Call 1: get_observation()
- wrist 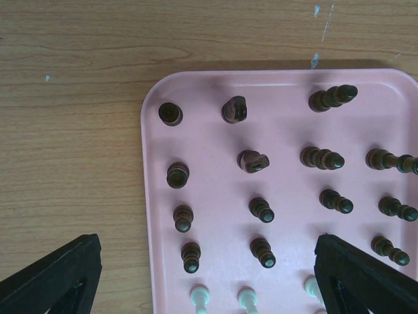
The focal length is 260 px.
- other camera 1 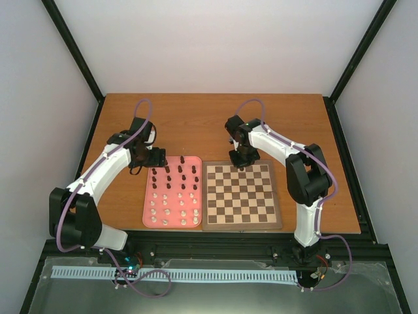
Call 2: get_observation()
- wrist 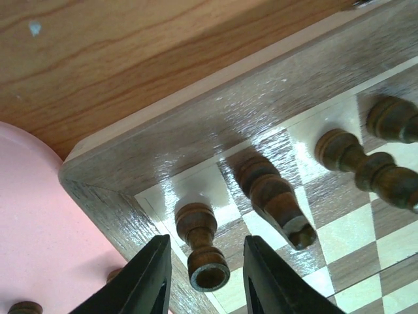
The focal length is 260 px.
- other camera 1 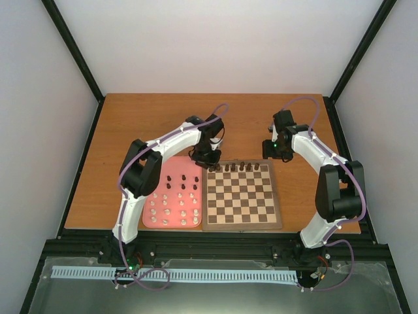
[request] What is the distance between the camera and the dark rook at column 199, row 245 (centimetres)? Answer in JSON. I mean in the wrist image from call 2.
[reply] {"value_cm": 9.0}
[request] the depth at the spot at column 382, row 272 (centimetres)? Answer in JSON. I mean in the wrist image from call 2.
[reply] {"value_cm": 15.5}
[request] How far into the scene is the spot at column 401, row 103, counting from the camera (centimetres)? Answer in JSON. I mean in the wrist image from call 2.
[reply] {"value_cm": 9.8}
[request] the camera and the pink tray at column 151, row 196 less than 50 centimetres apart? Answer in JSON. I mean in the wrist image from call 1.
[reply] {"value": true}
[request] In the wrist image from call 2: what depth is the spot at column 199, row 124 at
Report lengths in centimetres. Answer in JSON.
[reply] {"value_cm": 9.1}
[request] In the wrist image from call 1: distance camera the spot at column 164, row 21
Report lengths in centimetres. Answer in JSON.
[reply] {"value_cm": 19.2}
